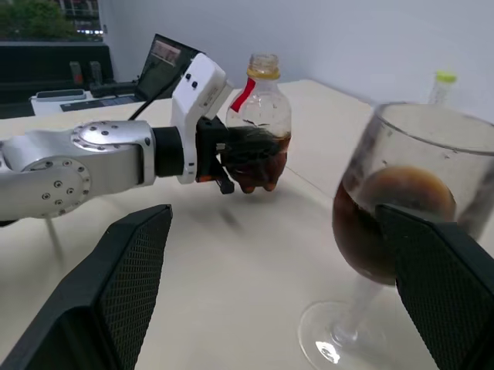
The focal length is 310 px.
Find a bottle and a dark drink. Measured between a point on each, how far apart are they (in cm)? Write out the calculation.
Bottle: at (259, 112), depth ≈ 31.9 cm
Dark drink: at (255, 154), depth ≈ 32.8 cm
Gap across the image ≈ 4.4 cm
Depth gap = 32.8 − 31.9 = 0.9 cm
Total distance = √(gap across the image² + depth gap²) = √(4.4² + 0.9²) = 4.5 cm
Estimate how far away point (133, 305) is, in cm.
6.9
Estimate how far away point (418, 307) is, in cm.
8.0
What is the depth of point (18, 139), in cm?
23.2
